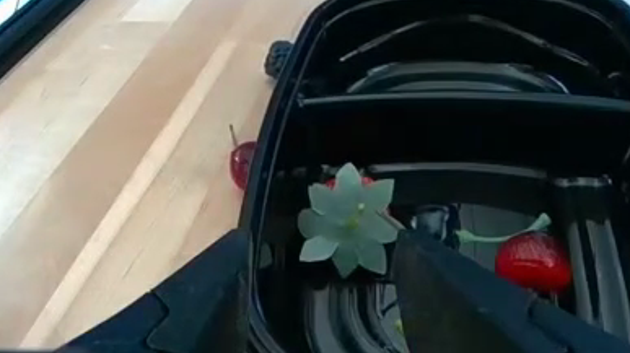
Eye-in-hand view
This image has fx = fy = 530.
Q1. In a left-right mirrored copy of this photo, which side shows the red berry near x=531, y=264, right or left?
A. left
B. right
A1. A

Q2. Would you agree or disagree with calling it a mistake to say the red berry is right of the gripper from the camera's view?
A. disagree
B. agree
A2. A

